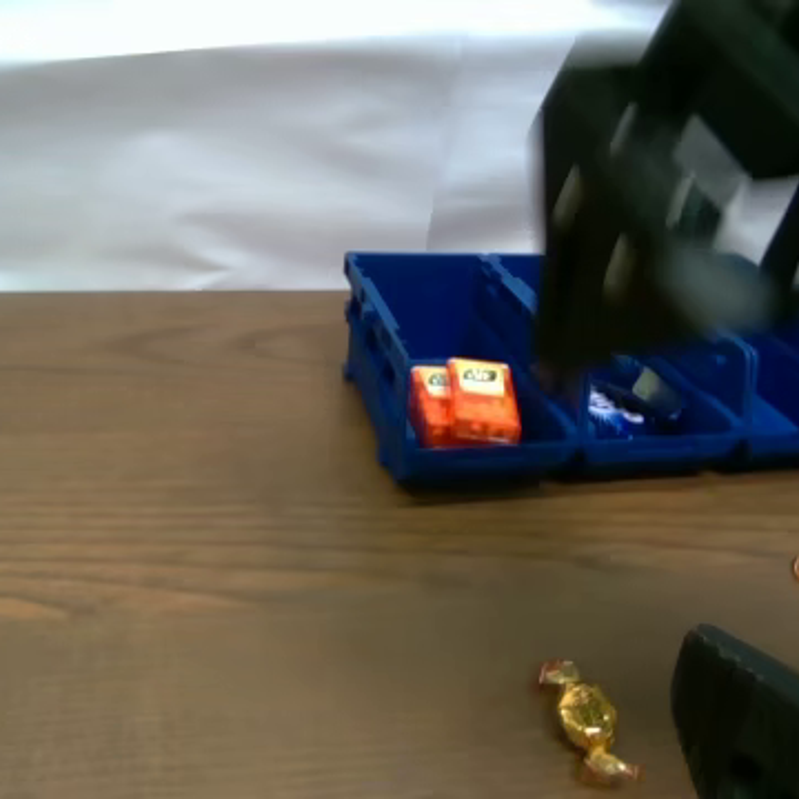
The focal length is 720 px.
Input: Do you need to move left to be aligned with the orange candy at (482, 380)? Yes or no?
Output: no
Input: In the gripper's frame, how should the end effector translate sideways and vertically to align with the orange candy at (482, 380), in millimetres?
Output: 77 millimetres to the right, then 97 millimetres down
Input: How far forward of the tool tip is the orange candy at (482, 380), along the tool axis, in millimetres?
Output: about 303 millimetres
